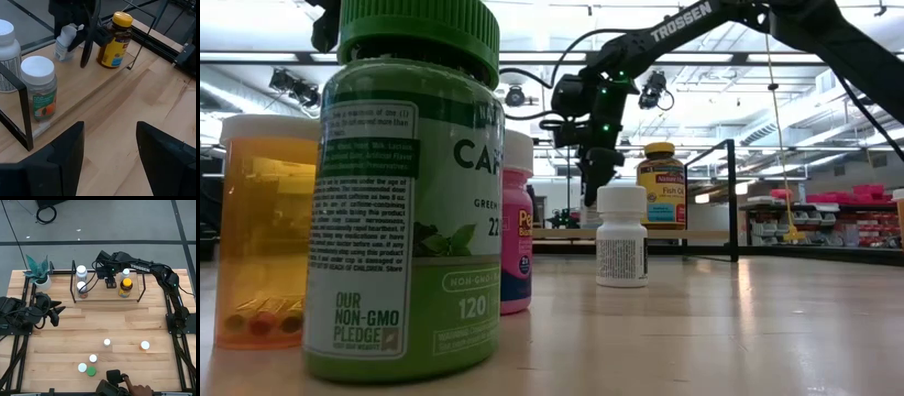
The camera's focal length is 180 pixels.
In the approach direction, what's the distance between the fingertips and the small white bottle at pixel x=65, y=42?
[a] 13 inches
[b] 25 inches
a
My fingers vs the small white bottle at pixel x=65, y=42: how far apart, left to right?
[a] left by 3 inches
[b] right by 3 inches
a
